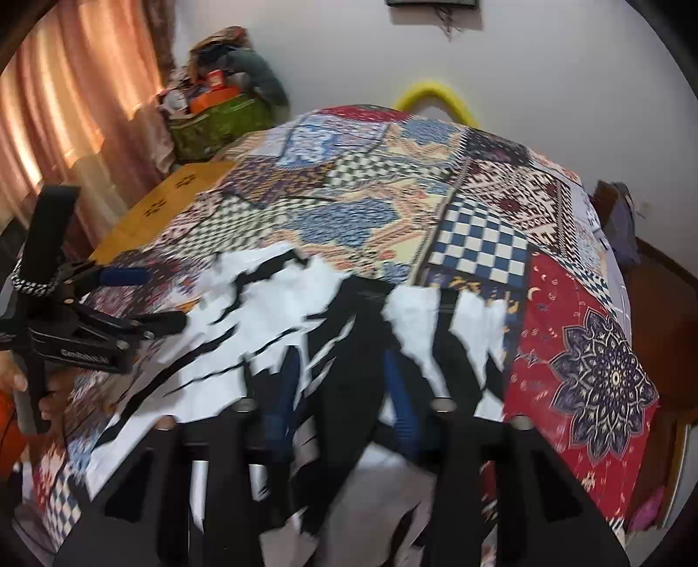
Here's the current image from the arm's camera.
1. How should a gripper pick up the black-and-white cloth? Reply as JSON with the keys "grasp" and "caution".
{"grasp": "pinch a raised fold or an edge of the fabric", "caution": "lift slowly and avoid catching the cover underneath"}
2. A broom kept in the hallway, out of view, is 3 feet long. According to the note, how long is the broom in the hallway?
The broom in the hallway is 3 feet long.
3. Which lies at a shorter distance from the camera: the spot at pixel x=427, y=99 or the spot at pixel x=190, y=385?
The spot at pixel x=190, y=385.
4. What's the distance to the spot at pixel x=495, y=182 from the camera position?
39 cm.
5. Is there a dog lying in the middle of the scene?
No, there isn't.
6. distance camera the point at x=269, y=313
18 cm.
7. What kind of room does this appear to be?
It appears to be a bedroom.
